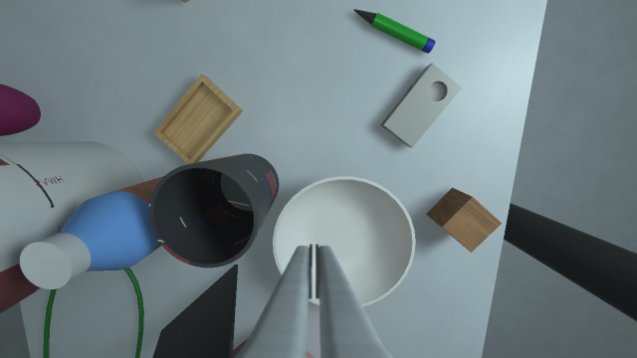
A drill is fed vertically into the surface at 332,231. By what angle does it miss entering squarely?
0 deg
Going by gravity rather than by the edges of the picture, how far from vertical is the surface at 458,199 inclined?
0 deg
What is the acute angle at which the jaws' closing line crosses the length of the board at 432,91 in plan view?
53 deg
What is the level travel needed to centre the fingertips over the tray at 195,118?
13.8 centimeters
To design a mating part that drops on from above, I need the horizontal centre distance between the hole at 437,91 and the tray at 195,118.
24.7 centimeters
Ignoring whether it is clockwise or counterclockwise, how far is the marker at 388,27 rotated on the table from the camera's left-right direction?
24 deg
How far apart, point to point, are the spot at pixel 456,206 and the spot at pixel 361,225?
9.9 centimeters
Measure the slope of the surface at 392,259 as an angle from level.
50 deg
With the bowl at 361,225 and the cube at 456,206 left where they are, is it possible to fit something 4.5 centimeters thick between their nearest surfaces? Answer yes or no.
no
